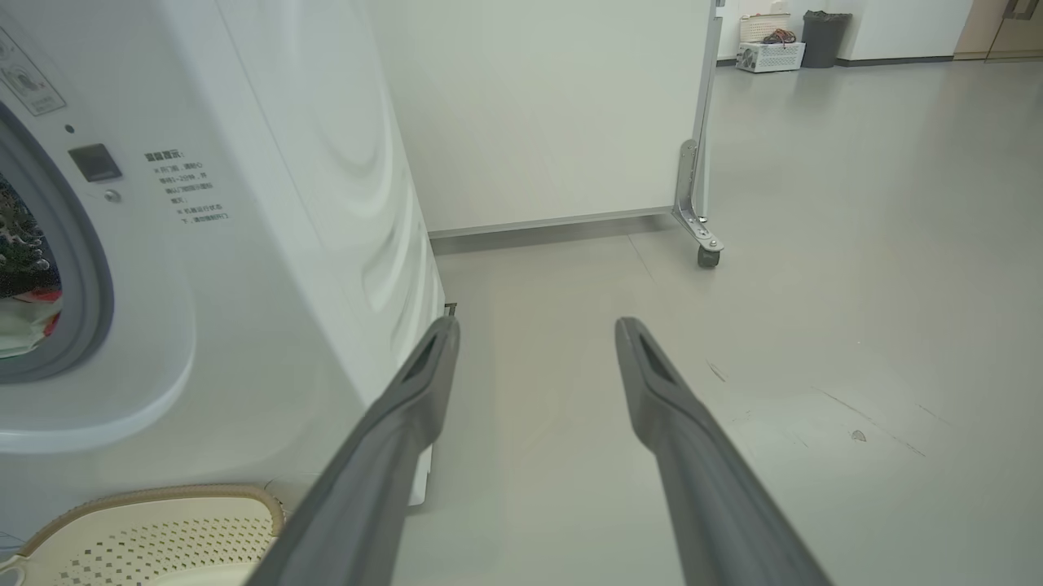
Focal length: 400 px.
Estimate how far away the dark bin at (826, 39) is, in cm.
281.0
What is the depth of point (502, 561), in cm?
46.8
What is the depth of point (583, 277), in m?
0.89
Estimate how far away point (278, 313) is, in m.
0.29
